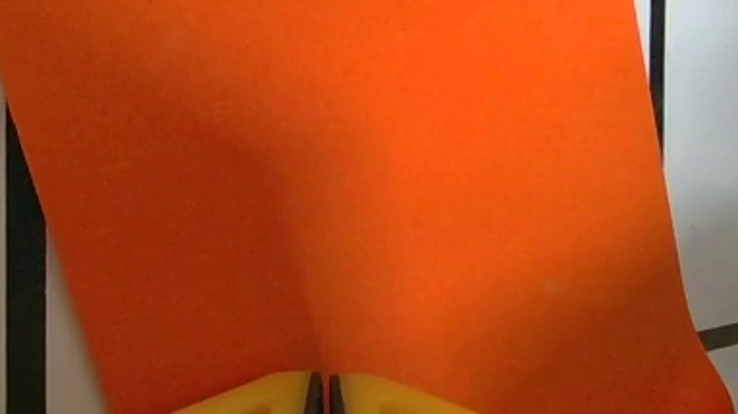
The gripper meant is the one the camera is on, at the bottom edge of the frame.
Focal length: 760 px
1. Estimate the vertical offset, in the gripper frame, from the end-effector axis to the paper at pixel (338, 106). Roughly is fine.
3 cm up.
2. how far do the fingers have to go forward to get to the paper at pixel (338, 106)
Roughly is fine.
2 cm.
